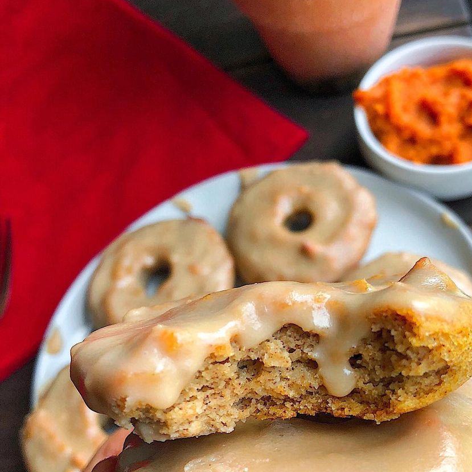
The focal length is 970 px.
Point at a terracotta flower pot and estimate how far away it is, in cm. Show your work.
Pixel: (328, 20)
Edges: (262, 39), (399, 1)
Size in pixels = √((399 - 262)² + (39 - 1)²) = 142 px
Actual size ≈ 7.9 cm
Distance from the camera = focal length × actual size / size in pixels = 970 × 7.9 / 142 = 54.0 cm
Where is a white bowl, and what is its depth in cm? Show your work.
Pixel: (447, 172)
Edges: (442, 36), (451, 199)
Size in pixels = √((451 - 442)² + (199 - 36)²) = 163 px
Actual size ≈ 9.0 cm
Distance from the camera = focal length × actual size / size in pixels = 970 × 9.0 / 163 = 53.6 cm
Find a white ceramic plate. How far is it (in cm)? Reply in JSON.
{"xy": [390, 235], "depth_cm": 53.8}
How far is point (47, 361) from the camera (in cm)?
50.6
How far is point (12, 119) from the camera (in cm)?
59.5
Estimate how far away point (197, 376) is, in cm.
32.9
